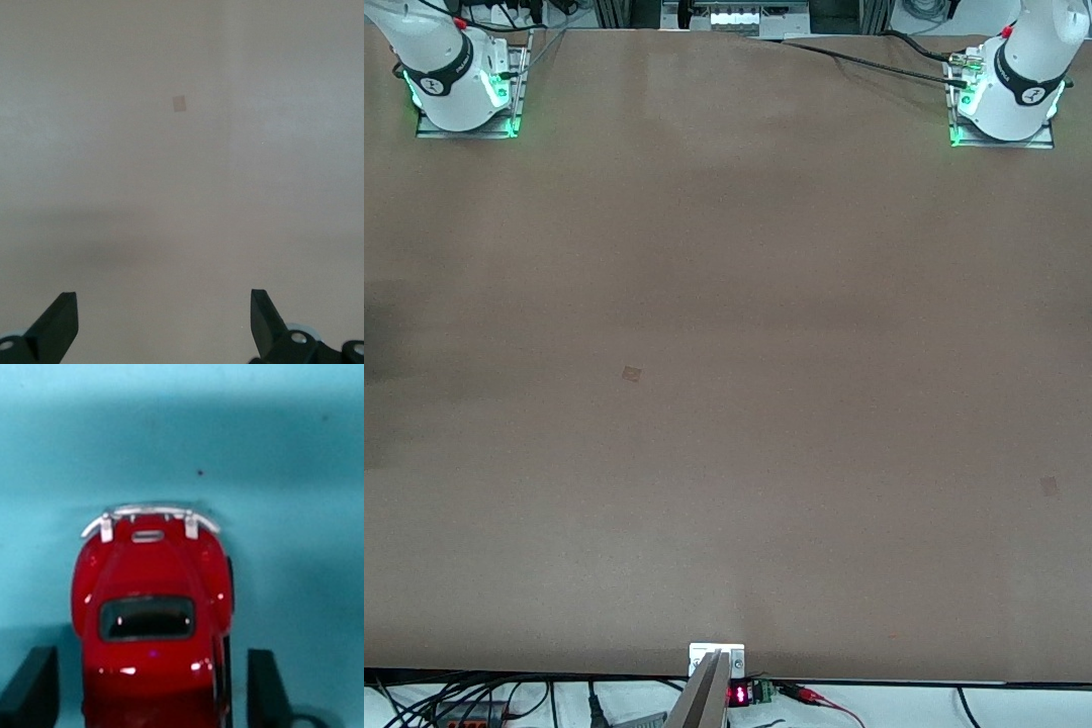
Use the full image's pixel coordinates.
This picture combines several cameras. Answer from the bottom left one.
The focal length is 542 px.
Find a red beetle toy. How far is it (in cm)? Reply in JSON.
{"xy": [150, 600], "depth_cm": 13.8}
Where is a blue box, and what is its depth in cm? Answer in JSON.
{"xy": [158, 381], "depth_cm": 15.8}
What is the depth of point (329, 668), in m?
0.18
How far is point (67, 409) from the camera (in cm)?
15.9
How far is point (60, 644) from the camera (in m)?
0.17
